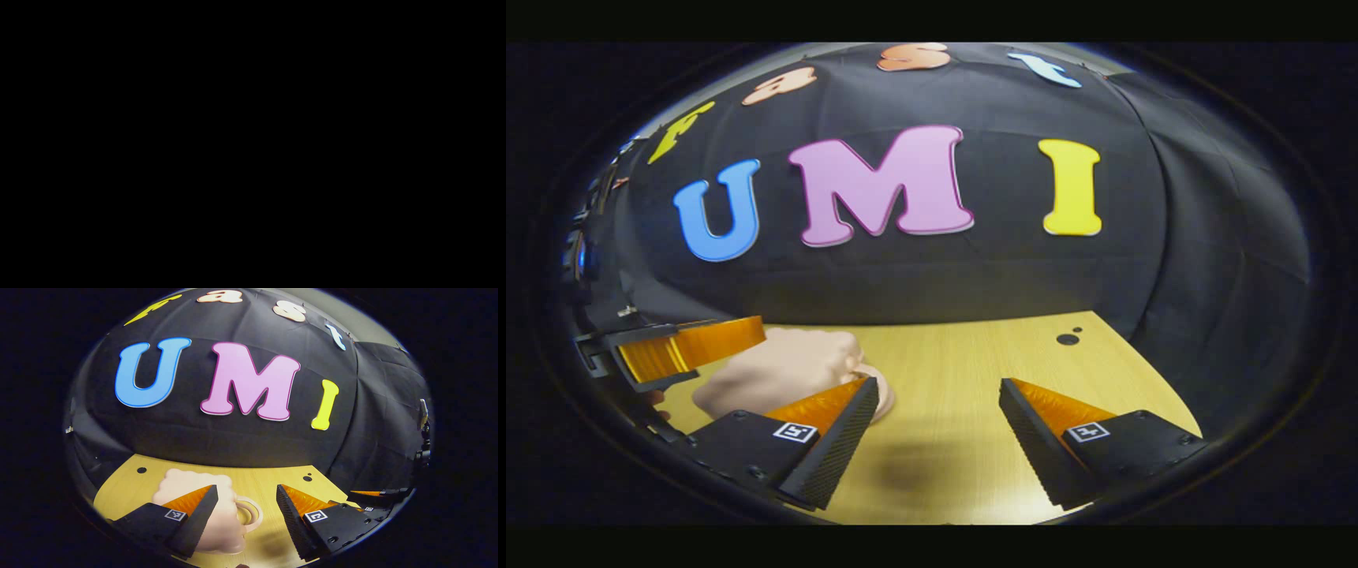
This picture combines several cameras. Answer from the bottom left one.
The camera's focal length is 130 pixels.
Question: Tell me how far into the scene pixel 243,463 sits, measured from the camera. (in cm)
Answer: 52.6 cm

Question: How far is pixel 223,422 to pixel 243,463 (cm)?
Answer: 22.6 cm

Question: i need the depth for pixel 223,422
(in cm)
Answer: 41.7 cm

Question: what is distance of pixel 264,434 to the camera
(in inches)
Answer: 18.9 in

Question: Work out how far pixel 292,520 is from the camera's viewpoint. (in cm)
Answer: 7.0 cm

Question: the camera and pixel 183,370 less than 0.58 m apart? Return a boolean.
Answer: true

